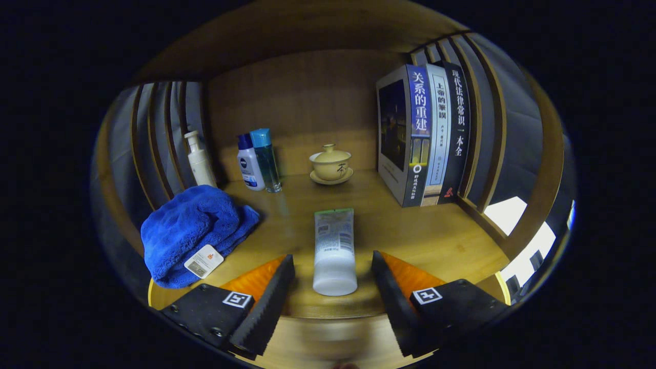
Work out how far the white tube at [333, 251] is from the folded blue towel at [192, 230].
Roughly 155 mm.
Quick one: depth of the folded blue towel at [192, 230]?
130 mm from the camera.
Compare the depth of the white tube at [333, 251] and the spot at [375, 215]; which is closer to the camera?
The white tube at [333, 251] is in front.
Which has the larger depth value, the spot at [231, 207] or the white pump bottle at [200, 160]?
The white pump bottle at [200, 160] lies farther out.
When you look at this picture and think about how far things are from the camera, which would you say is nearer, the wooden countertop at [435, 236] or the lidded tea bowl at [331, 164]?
The wooden countertop is closest.
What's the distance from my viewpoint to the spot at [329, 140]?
The camera is 383 mm from the spot at [329, 140].
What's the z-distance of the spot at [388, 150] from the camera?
298 mm from the camera.
